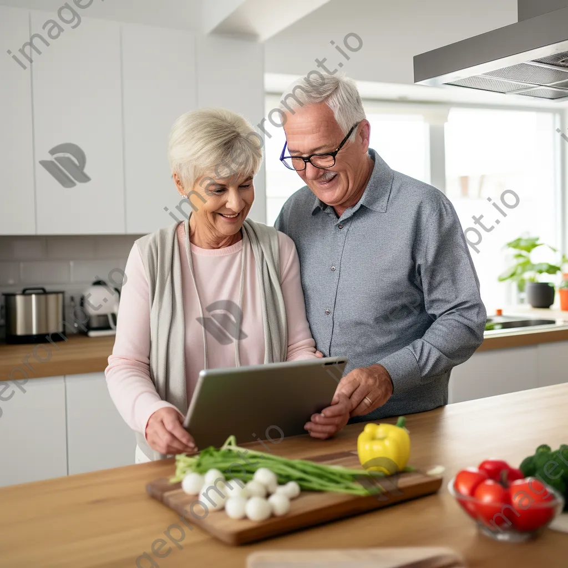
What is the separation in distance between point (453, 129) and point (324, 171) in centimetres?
308

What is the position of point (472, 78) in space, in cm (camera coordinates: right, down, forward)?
(51, -56, 178)

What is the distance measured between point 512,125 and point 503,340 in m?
2.22

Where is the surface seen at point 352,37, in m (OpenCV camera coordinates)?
(0.39, -1.40, 3.71)

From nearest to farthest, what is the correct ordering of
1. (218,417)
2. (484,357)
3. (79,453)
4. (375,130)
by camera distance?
(218,417) → (79,453) → (484,357) → (375,130)

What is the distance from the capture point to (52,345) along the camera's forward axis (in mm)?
2867

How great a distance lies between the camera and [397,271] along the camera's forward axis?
176 cm

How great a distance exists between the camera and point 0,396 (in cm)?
245

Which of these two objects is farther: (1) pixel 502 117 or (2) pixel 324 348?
(1) pixel 502 117

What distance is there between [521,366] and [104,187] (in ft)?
7.50

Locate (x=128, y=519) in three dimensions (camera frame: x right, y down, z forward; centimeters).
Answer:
(-26, 40, 111)

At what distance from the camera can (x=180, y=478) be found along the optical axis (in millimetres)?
1209

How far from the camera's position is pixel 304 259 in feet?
6.30

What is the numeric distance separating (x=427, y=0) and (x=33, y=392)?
3.06 m

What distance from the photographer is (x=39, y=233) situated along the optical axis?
2.88 m

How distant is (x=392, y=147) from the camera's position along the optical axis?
171 inches

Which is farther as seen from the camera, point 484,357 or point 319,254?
point 484,357

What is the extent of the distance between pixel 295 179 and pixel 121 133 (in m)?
1.32

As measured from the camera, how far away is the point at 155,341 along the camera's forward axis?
162 cm

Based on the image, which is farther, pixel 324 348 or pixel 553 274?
pixel 553 274

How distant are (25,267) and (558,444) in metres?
2.59

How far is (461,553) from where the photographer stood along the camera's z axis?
983 millimetres

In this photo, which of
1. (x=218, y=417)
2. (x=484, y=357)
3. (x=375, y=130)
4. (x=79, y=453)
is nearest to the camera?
(x=218, y=417)
